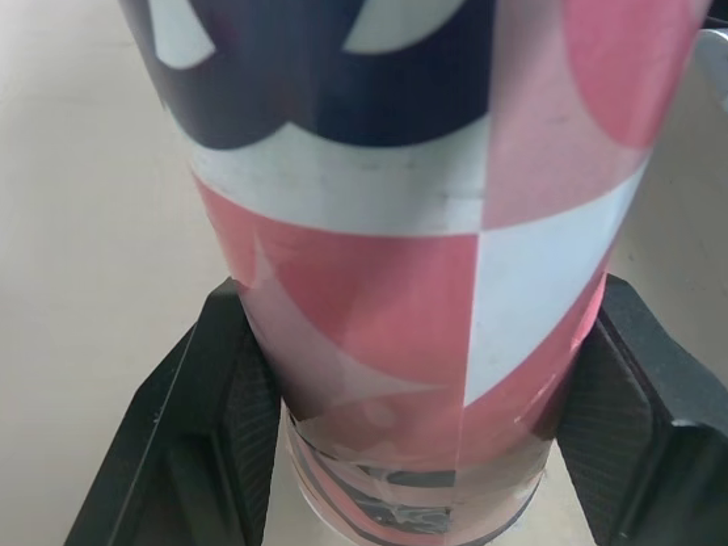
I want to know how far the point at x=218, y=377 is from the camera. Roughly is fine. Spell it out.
Sixty-two millimetres.
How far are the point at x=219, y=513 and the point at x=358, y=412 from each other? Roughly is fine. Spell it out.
Twenty-two millimetres.
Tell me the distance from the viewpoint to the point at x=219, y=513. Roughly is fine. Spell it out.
Sixty-four millimetres.
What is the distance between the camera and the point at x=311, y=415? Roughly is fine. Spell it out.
Seventy millimetres.
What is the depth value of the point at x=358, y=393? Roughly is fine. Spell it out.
Sixty-one millimetres.
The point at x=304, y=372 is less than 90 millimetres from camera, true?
Yes.
